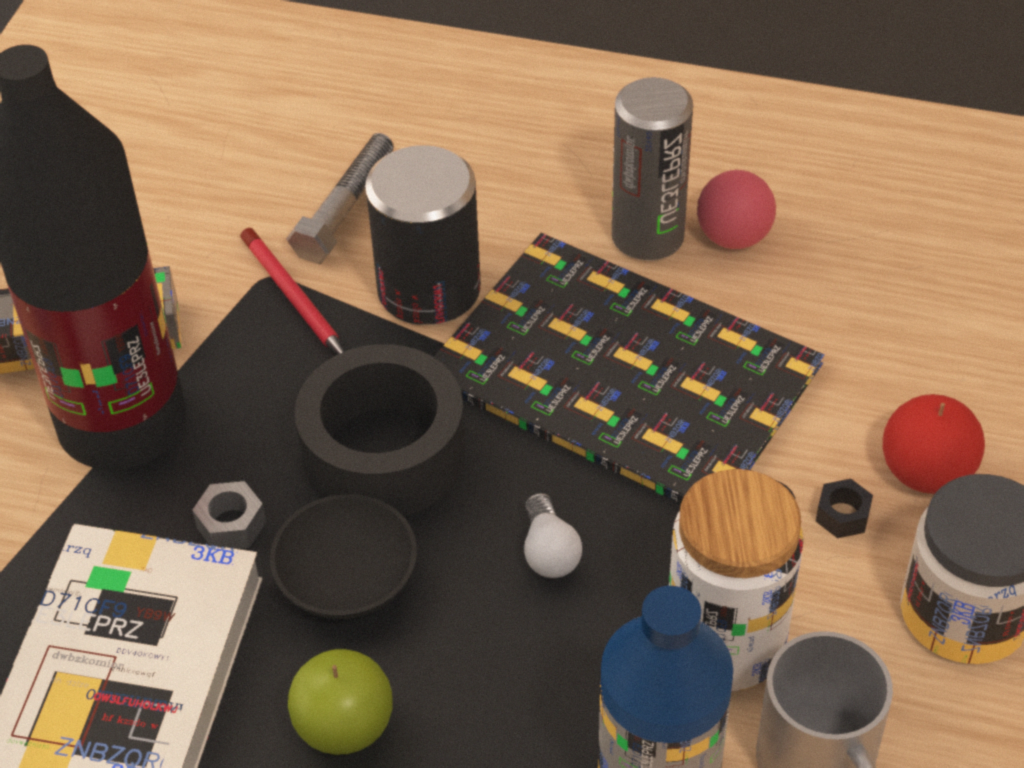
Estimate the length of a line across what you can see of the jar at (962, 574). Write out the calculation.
True size ≈ 11.4 cm
Endpoints: (962, 476), (962, 662)
Apparent size = 662 - 476 = 186 px
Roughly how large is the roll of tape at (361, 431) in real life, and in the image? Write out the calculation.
True size ≈ 10.5 cm
Endpoints: (298, 435), (463, 425)
Apparent size = √((463 - 298)² + (435 - 425)²) = 165 px
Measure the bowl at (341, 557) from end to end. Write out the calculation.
True size ≈ 9.0 cm
Endpoints: (270, 557), (415, 557)
Apparent size = 415 - 270 = 145 px
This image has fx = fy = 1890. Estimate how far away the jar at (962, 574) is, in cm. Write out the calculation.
Distance from the camera = focal length × true size / apparent size = 1890 × 11.4 / 186 = 115.8 cm
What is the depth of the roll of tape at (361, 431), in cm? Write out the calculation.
Distance from the camera = focal length × true size / apparent size = 1890 × 10.5 / 165 = 120.3 cm
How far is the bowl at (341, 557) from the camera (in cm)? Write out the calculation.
Distance from the camera = focal length × true size / apparent size = 1890 × 9.0 / 145 = 117.3 cm
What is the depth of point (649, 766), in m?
1.011
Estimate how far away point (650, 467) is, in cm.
123.0
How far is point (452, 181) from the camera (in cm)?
126.4
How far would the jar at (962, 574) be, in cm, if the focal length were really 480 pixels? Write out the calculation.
Distance from the camera = focal length × true size / apparent size = 480 × 11.4 / 186 = 29.4 cm
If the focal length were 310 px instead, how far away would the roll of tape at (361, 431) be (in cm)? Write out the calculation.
Distance from the camera = focal length × true size / apparent size = 310 × 10.5 / 165 = 19.7 cm
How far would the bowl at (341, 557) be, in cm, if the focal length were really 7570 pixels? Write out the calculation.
Distance from the camera = focal length × true size / apparent size = 7570 × 9.0 / 145 = 469.9 cm
